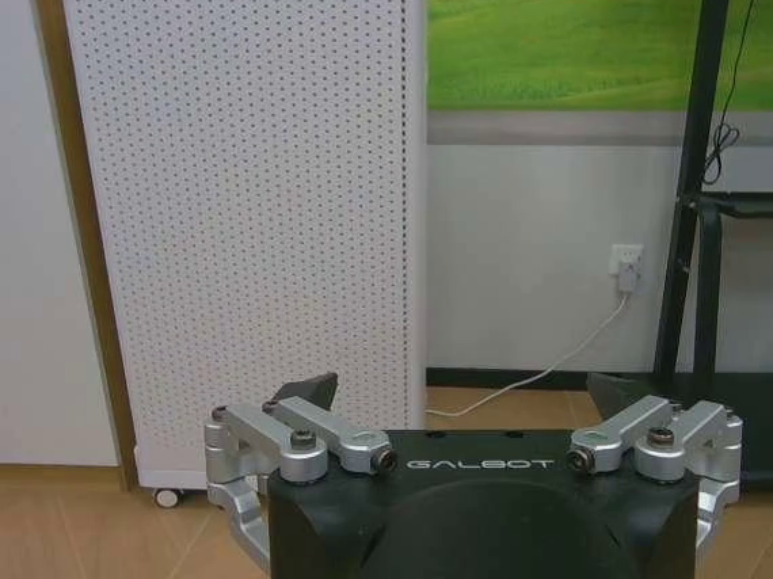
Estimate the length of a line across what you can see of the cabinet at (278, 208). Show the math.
Real size ≈ 55.5 cm
Edges: (98, 208), (422, 208)
Apparent size = 422 - 98 = 324 px
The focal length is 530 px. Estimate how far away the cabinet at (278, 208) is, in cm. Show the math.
Depth = focal length · real size / apparent size = 530 · 55.5 / 324 = 90.8 cm
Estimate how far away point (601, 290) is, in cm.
146.2
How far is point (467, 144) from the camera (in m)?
1.37
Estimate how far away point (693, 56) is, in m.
1.28
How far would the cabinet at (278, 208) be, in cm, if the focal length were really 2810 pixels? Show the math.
Depth = focal length · real size / apparent size = 2810 · 55.5 / 324 = 481.3 cm
